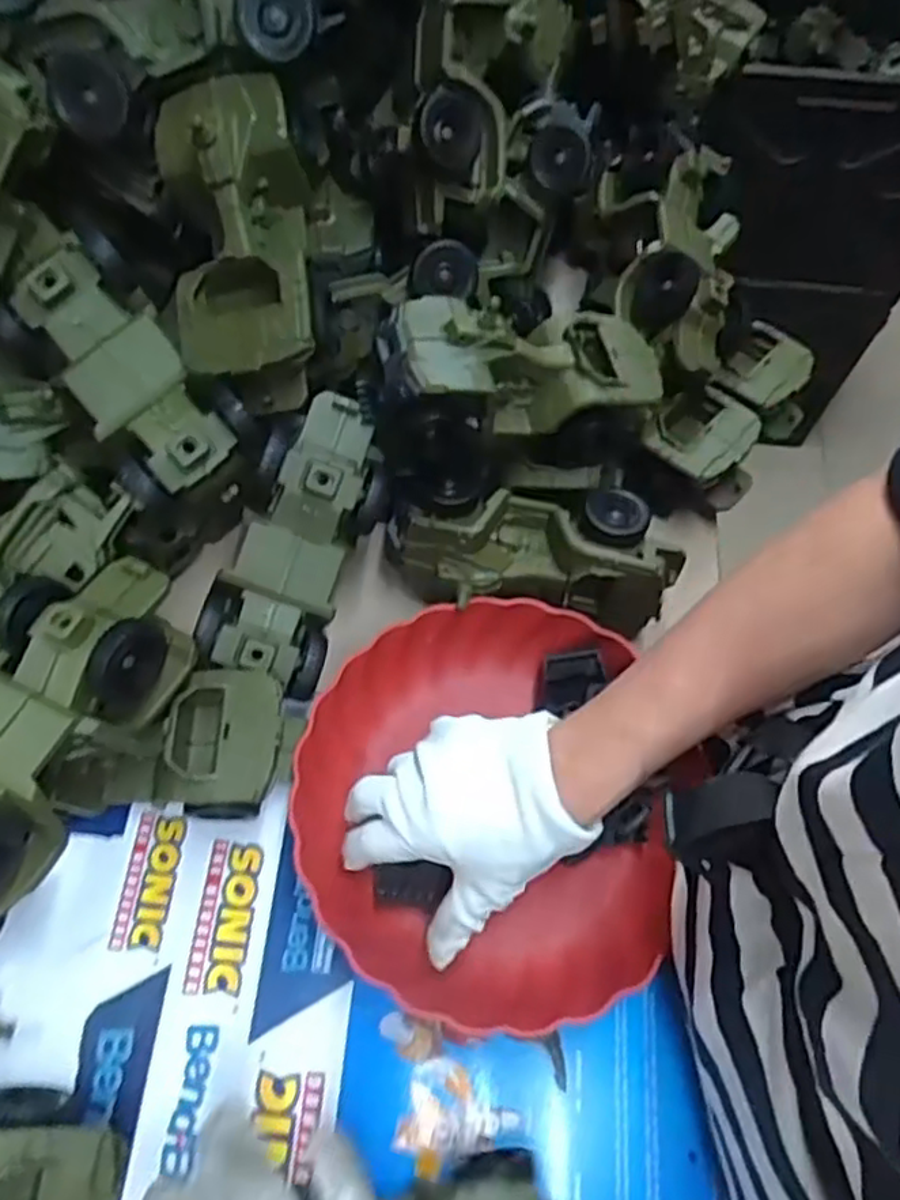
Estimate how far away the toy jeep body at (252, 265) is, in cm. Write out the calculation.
Edge pixels: (224, 75), (261, 413)
True size ~ 19.8 cm
Apparent size = sqrt((261 - 224)**2 + (413 - 75)**2) = 340 px
Focal length ~ 810 px
Distance from the camera = focal length * true size / apparent size = 810 * 19.8 / 340 = 47.2 cm
